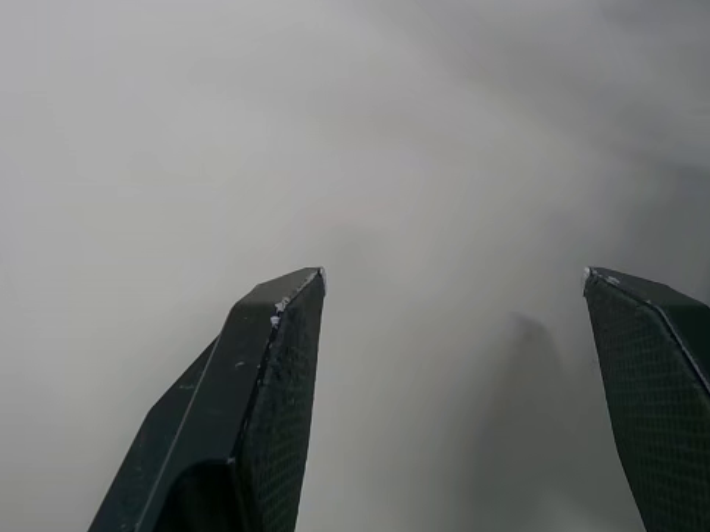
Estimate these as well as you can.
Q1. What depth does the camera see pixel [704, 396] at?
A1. Approximately 5.9 cm

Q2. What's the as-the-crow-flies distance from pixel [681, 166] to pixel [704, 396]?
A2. Approximately 10.2 cm

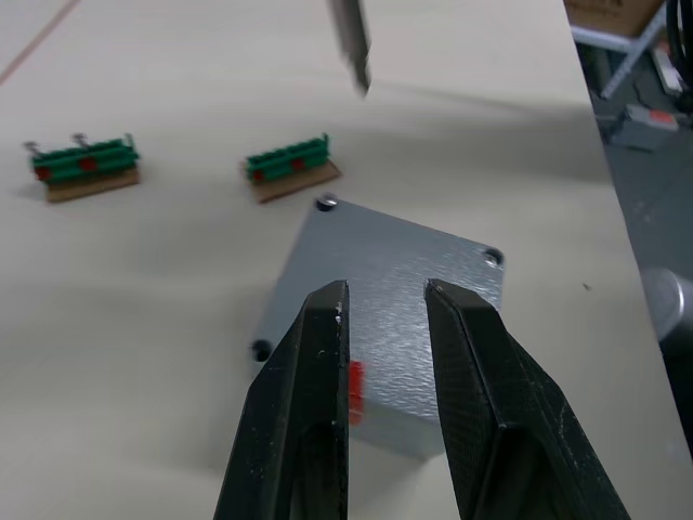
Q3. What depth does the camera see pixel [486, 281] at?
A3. Approximately 16.2 cm

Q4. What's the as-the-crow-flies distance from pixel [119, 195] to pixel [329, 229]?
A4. Approximately 14.0 cm

